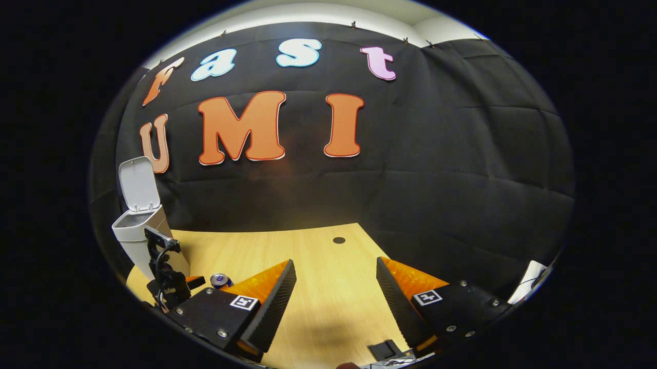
whats closer to the camera the spot at pixel column 298, row 248 or the spot at pixel column 282, row 217
Answer in a sentence.
Answer: Looking at the spot at pixel column 298, row 248 and the spot at pixel column 282, row 217, the camera sits closer to the spot at pixel column 298, row 248.
The spot at pixel column 216, row 250 and the spot at pixel column 372, row 110: which is further from the camera? Answer in a sentence.
Answer: Measured from the camera, the farther of the spot at pixel column 216, row 250 and the spot at pixel column 372, row 110 is the spot at pixel column 372, row 110.
Report the depth value at the spot at pixel column 202, row 216. Round it. Answer in a sentence.
Answer: Looking through the camera, the spot at pixel column 202, row 216 is about 23 inches away.
how far is it the spot at pixel column 298, row 248 to the spot at pixel column 321, row 218
Round it. Answer in a sentence.
Answer: The actual distance between the spot at pixel column 298, row 248 and the spot at pixel column 321, row 218 is close to 8 inches.
Guess how far the spot at pixel column 321, row 218 is from the lens. Round it. Answer in a sentence.
Answer: In camera coordinates, the spot at pixel column 321, row 218 has a depth of 30 inches.
Let me know the depth of the spot at pixel column 467, row 195. Round it. Answer in a sentence.
Answer: The photo places the spot at pixel column 467, row 195 at a depth of 22 inches.
